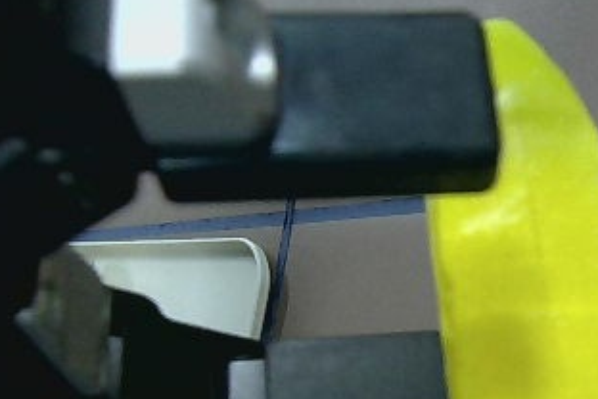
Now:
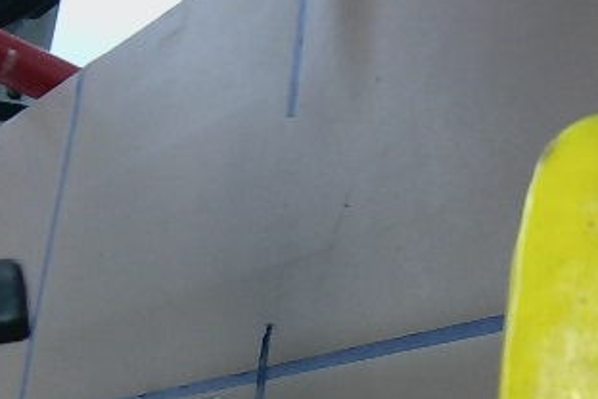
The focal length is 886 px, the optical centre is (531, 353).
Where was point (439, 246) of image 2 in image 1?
hidden
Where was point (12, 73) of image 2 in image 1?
out of view
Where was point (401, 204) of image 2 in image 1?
hidden
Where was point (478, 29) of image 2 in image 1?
out of view
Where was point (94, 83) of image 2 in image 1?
out of view
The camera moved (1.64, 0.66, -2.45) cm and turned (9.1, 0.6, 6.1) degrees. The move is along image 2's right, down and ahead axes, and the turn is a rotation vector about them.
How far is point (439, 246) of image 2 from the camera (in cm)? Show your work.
In image 1: hidden, so can't triangulate
Depth by eye ~ 54.7 cm
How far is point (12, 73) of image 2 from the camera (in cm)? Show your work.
In image 1: out of view, so can't triangulate
Depth by eye ~ 114.0 cm
